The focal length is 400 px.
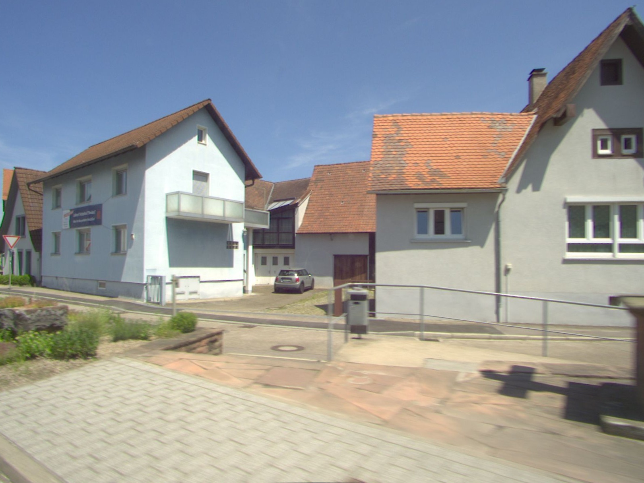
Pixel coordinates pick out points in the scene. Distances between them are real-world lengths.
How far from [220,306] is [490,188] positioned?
1112cm

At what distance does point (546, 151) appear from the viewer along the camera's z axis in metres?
12.8

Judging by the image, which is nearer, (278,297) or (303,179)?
(278,297)

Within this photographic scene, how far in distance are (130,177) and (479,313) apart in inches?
605

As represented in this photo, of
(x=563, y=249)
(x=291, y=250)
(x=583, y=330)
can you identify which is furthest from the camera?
(x=291, y=250)

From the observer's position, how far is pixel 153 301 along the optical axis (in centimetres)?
1631

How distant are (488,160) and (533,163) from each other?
1.38 m

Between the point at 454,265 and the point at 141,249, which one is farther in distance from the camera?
the point at 141,249

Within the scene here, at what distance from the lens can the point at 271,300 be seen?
19363 mm

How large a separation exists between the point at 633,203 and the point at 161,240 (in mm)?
17386

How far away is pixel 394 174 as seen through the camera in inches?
533

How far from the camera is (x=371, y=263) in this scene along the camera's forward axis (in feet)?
84.2

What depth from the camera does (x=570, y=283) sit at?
12342 mm

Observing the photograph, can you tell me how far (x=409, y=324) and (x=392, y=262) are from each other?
2082 mm

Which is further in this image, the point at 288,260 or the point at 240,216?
the point at 288,260

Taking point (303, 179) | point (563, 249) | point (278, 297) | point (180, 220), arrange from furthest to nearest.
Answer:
point (303, 179)
point (278, 297)
point (180, 220)
point (563, 249)

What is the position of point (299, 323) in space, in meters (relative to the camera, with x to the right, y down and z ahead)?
(-0.73, 2.47, 12.37)

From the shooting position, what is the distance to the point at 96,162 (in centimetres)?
1877

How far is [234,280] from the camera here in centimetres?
2051

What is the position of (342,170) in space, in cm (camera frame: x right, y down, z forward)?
(153, -523, 3018)

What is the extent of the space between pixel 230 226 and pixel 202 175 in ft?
9.19

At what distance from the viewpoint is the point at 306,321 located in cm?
1247

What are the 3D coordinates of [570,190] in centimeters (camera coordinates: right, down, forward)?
(776, -151, 1251)
